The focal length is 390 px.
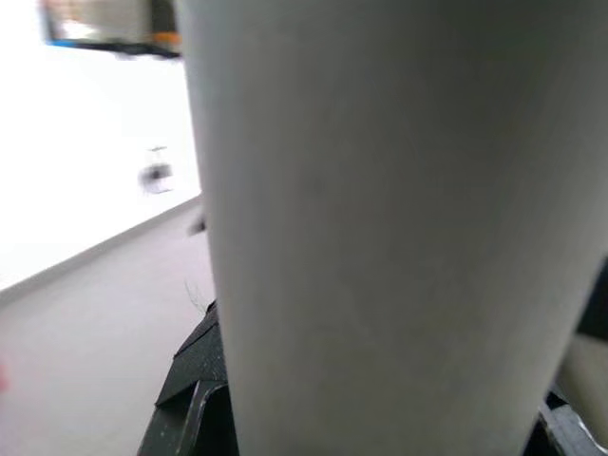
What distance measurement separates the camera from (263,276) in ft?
0.168

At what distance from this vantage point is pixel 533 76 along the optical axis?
0.125 ft

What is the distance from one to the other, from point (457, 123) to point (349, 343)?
3.0 centimetres

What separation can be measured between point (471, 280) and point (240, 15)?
4.0 cm

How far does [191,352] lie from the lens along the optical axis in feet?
0.239

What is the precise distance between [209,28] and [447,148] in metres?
0.030

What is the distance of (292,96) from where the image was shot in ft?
0.136

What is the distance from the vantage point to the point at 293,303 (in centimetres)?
5.1

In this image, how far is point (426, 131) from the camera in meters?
0.040

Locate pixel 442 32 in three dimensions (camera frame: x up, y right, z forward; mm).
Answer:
(18, 13, 37)

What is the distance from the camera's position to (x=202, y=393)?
0.062 m

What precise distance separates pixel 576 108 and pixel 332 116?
26mm

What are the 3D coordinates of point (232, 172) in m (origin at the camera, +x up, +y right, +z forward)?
(0.007, -0.009, 0.048)

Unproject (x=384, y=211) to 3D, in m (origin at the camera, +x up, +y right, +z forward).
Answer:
(0.001, 0.009, 0.043)

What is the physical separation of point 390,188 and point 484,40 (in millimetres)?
17

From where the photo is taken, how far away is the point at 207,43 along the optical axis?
45 mm

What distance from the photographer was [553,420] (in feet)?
0.207
